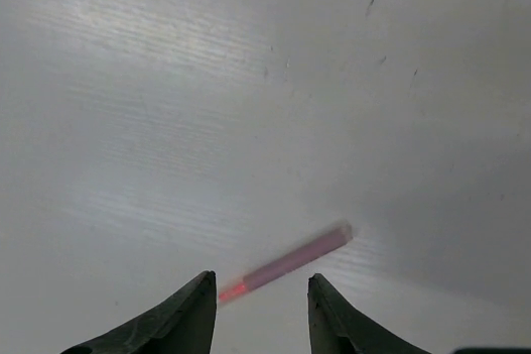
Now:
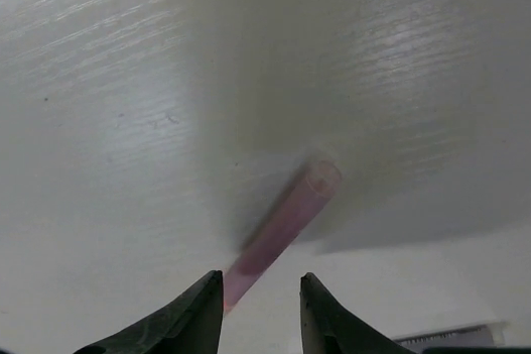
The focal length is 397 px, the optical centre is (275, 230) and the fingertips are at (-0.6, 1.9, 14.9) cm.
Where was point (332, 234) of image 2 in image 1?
[337, 268]
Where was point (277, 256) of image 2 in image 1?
[277, 277]
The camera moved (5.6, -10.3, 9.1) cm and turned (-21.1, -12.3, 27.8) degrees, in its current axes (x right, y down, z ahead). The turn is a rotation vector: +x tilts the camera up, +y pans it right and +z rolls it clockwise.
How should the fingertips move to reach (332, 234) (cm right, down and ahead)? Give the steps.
In image 1: (337, 268)
Lens distortion: small
With the camera's turn undone = (337, 268) rotated by (21.1, 12.3, -27.8) degrees = (406, 62)
Parallax in y = 62 − 234 = -172 px
Pixels from centre = 62 − 230 = -168 px
Depth = (focal length × move down − pixels from centre × move ahead) / parallax = (397 × (-10.3) − (-168) × 9.1) / (-172) = (-4089.1 − (-1528.8)) / (-172) = -2560.3 / (-172) = 14.9 cm
Right of the camera = (x − centre x) × depth / focal length = (332 − 275) × 14.9 / 397 = 2.1 cm
Down from the camera = (y − centre y) × depth / focal length = (234 − 230) × 14.9 / 397 = 0.2 cm
Offset = (right, down, depth) − fingertips = (2.1, 0.2, 14.9) − (-0.6, 1.9, 14.9) = (2.7, -1.7, 0.0) cm
Between the fingers? maybe
